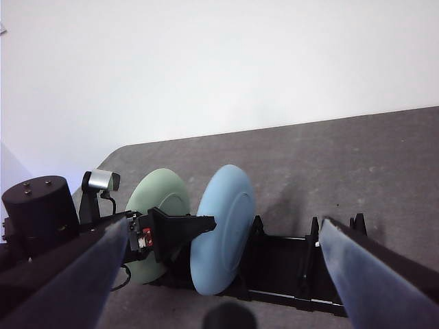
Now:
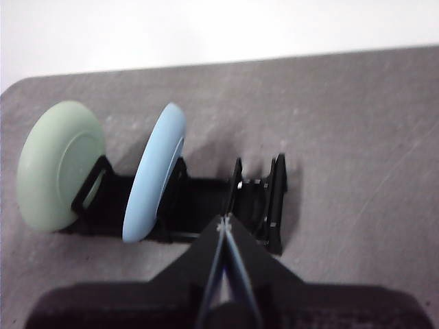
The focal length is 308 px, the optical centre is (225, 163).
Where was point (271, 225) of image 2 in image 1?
hidden
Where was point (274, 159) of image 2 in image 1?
[352, 218]
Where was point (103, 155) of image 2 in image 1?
[188, 213]
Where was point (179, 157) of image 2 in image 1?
[256, 216]
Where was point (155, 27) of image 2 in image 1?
[232, 98]
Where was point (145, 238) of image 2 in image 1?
[224, 293]
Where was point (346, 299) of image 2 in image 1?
on the gripper
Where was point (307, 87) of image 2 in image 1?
[382, 144]
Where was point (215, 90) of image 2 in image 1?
[287, 151]
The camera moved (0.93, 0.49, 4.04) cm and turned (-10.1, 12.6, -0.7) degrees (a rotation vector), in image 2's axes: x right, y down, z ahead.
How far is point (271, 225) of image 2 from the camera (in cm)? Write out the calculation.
Match in image 1: hidden, so can't triangulate
Depth by eye: about 37.4 cm
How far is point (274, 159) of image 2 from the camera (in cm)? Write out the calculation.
Match in image 1: (352, 218)
Lens distortion: small
Corrected for the turn = (352, 218) rotated by (10.1, -12.6, 0.7) degrees = (277, 162)
Parallax in x = 277 - 274 = 3 px, too small to triangulate
Depth by eye: about 44.3 cm
